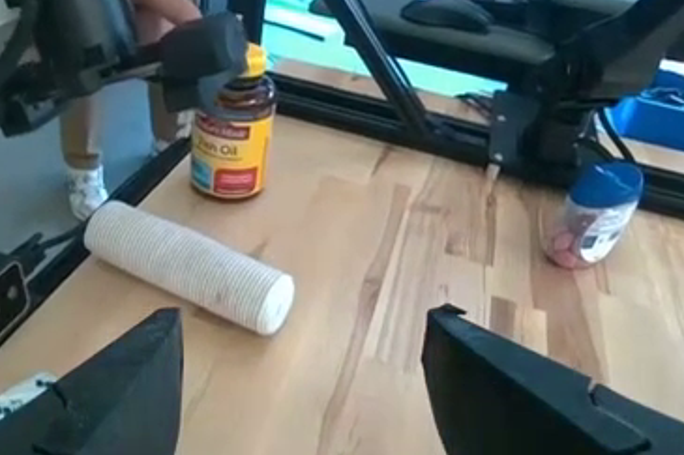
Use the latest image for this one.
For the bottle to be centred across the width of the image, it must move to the right.
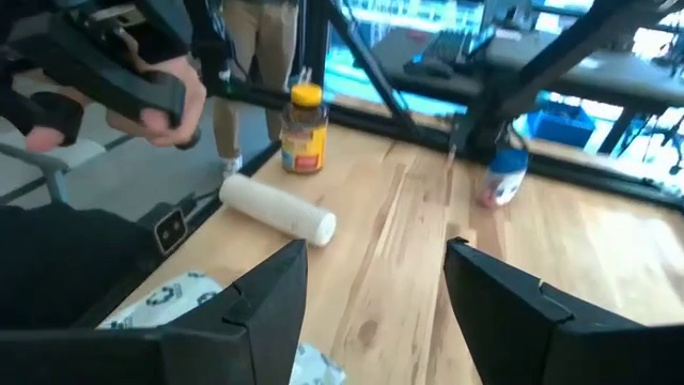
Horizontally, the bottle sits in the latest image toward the right.
